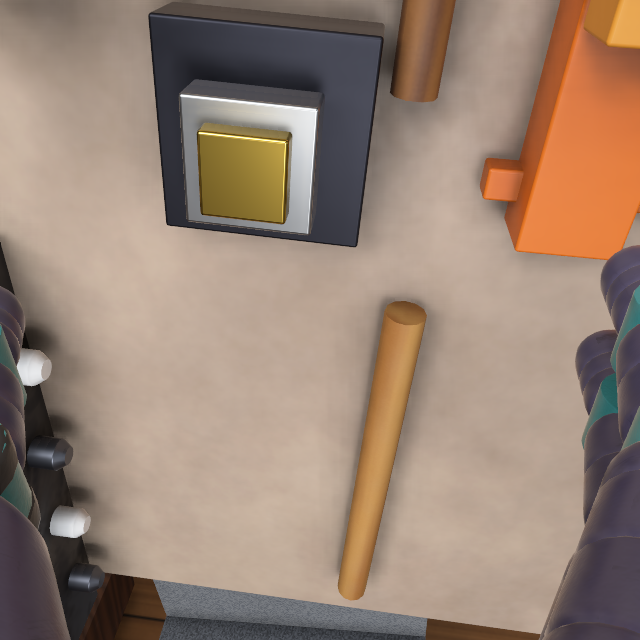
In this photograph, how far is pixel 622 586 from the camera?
0.173ft

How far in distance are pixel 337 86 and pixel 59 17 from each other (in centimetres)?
17.1

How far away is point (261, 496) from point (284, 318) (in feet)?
0.72

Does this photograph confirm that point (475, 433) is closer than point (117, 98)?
No

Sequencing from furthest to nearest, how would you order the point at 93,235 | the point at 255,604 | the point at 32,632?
the point at 255,604 > the point at 93,235 > the point at 32,632

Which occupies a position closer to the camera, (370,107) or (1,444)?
(1,444)

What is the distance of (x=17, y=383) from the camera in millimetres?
98

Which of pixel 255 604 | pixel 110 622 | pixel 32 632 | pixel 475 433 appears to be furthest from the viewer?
pixel 110 622

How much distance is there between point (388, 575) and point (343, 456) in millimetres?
191

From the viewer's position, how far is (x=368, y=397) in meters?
0.49

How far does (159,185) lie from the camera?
15.59 inches

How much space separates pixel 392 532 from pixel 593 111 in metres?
0.44

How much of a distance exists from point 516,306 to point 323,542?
336 mm

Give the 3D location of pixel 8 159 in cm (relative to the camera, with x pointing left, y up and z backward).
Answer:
(20.9, 10.8, -39.6)

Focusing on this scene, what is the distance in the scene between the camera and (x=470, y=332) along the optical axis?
439 millimetres

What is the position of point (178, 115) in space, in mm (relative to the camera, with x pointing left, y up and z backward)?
(78, 113, -326)

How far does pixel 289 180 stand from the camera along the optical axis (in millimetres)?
293

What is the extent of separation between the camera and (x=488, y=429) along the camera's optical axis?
1.625 feet

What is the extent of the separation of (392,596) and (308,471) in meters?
0.22

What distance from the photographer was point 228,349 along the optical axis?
474 mm

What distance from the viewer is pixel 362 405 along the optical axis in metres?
0.49

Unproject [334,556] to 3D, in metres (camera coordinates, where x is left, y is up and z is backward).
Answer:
(-0.015, -0.250, -0.626)

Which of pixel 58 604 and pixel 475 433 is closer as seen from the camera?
pixel 58 604
